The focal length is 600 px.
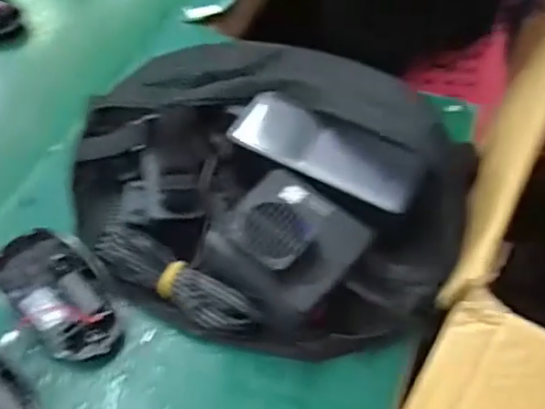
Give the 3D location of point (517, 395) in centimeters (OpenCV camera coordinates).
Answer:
(13.0, 10.2, 33.9)

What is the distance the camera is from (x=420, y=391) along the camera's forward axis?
360mm

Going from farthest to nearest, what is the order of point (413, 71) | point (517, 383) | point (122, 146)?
point (413, 71) → point (122, 146) → point (517, 383)

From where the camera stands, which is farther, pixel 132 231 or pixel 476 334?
pixel 132 231

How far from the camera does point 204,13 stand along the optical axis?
1.866ft

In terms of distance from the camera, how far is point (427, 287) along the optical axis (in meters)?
0.39

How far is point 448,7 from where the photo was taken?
34.41 inches

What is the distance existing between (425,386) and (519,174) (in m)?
0.15

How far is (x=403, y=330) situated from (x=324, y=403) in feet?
0.21

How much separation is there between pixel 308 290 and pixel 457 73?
68.1 cm

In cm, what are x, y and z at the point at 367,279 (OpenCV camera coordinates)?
(6.0, 4.7, 39.1)

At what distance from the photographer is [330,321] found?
0.38 meters

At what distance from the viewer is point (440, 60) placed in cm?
91.1

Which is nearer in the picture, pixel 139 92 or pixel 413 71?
pixel 139 92

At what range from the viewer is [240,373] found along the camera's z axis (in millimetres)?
376

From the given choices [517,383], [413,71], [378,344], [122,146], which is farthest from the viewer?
[413,71]

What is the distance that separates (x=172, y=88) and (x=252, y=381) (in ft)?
0.71

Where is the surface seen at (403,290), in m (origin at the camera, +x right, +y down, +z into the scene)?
(0.081, 0.054, 0.389)

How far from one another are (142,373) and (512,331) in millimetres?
215

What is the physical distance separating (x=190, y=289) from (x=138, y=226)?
0.06 meters

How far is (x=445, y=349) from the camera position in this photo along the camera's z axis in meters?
0.35

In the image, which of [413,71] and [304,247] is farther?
[413,71]

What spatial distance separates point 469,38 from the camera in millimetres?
915
